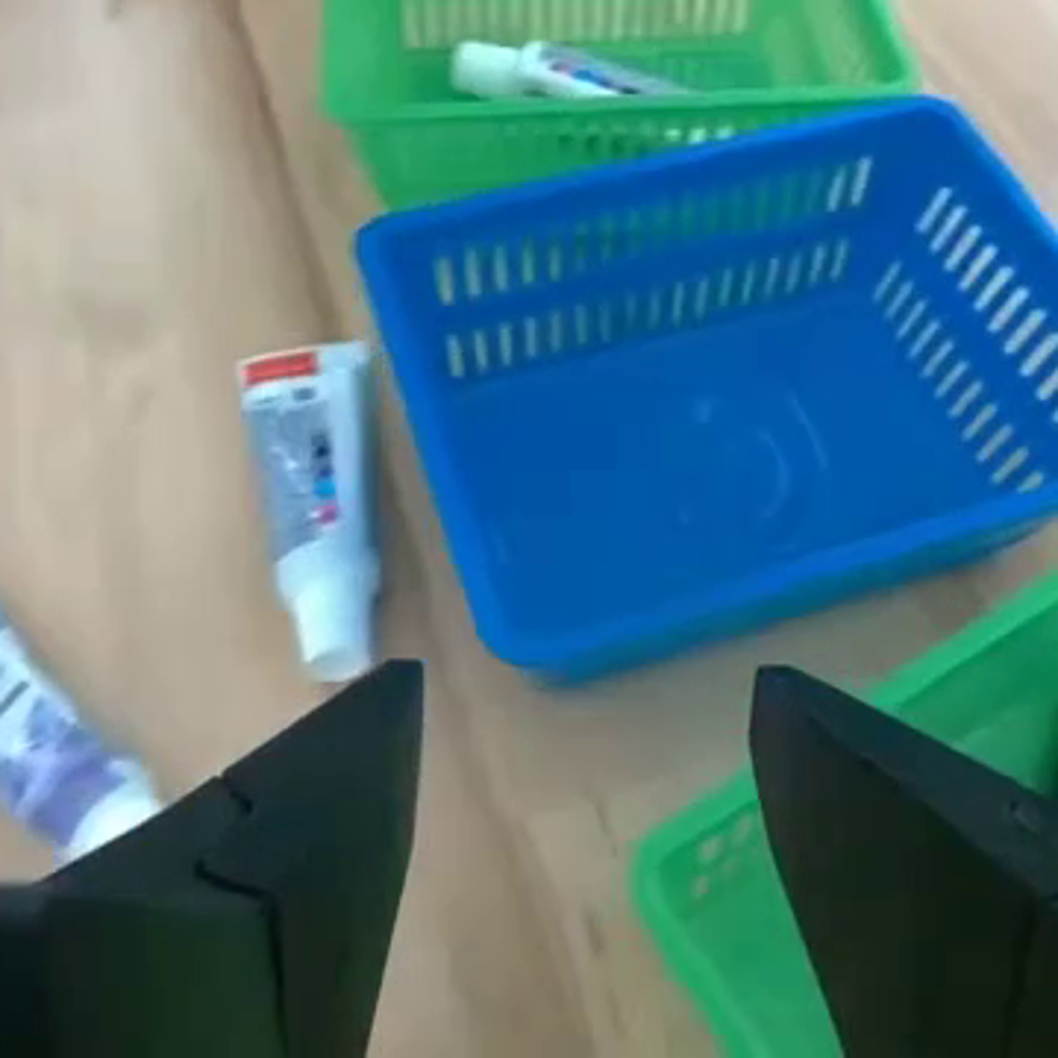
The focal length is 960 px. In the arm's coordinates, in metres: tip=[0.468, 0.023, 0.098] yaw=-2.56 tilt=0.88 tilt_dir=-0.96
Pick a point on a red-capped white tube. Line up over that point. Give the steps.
Red-capped white tube: pixel (304, 504)
Where the gripper would land: (580, 875)
Offset right in the picture ≈ -0.065 m
Offset up in the picture ≈ 0.082 m
Picture right, in the arm's axes = (cos(yaw), sin(yaw)) = (cos(-2.56), sin(-2.56)) = (-0.836, -0.549)
Picture up, in the arm's axes = (-sin(yaw), cos(yaw)) = (0.549, -0.836)
Move = offset right * picture right + offset up * picture up = -0.065 * (-0.836, -0.549) + 0.082 * (0.549, -0.836) = (0.099, -0.033) m
Target = tip + move = (0.468, 0.023) + (0.099, -0.033) = (0.567, -0.010) m
Length of the move = sqrt(0.099^2 + (-0.033)^2) = 0.104 m
Lined up to begin with (within 0.02 m)? 0.104 >= 0.02, so no
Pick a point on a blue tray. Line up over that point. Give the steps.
Blue tray: pixel (762, 412)
Where the gripper would land: (580, 875)
Offset right in the picture ≈ 0.052 m
Offset up in the picture ≈ 0.119 m
Picture right, in the arm's axes = (cos(yaw), sin(yaw)) = (cos(-2.56), sin(-2.56)) = (-0.836, -0.549)
Picture up, in the arm's axes = (-sin(yaw), cos(yaw)) = (0.549, -0.836)
Move = offset right * picture right + offset up * picture up = 0.052 * (-0.836, -0.549) + 0.119 * (0.549, -0.836) = (0.022, -0.128) m
Target = tip + move = (0.468, 0.023) + (0.022, -0.128) = (0.490, -0.105) m
Length of the move = sqrt(0.022^2 + (-0.128)^2) = 0.130 m
Lined up to begin with (within 0.02 m)? 0.130 >= 0.02, so no
